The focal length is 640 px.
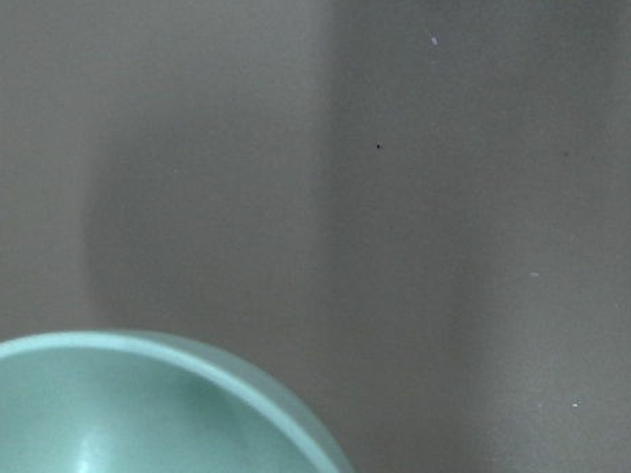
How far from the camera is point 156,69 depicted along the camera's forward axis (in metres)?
0.266

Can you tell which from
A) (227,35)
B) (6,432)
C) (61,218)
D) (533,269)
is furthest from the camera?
(61,218)

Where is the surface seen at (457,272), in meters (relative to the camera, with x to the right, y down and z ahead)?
(0.055, 0.014, 0.245)

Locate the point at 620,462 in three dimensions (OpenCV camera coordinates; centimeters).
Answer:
(11.6, 8.6, 23.6)

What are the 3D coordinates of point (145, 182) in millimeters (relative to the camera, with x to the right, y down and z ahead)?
(-71, -23, 271)

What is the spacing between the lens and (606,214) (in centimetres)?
23.2

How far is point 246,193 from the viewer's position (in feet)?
0.858

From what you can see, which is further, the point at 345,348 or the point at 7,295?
the point at 7,295

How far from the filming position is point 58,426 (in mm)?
198

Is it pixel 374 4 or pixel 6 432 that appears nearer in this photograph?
pixel 6 432

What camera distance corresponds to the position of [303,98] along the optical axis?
0.254 m

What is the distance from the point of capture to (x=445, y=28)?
0.787ft

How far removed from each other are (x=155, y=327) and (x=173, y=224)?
0.150 feet

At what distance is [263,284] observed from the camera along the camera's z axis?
0.263m

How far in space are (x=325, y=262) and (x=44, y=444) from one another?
0.119 meters

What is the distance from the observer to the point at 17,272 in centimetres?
28.8

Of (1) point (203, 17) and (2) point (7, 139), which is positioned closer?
(1) point (203, 17)

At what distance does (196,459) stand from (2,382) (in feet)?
0.206

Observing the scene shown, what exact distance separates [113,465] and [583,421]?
170 mm

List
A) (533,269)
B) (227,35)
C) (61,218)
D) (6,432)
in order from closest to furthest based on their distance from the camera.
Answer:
(6,432), (533,269), (227,35), (61,218)

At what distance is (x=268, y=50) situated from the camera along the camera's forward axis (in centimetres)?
25.5

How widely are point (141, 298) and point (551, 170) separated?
17.4 cm

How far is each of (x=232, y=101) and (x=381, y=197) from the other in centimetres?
7.2
